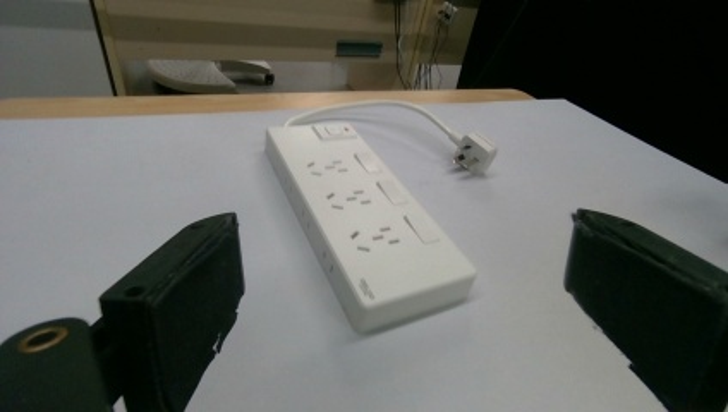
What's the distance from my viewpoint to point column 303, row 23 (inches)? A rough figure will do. 54 in, roughly.
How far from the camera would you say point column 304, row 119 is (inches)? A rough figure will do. Roughly 16 in from the viewpoint.
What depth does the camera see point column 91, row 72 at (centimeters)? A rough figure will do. 117 cm or so.
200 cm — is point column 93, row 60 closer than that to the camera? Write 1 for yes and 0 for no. 1
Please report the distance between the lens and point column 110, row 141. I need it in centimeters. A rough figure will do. 33 cm or so.
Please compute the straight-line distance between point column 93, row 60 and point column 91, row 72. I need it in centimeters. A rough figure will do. Somewhere around 4 cm.
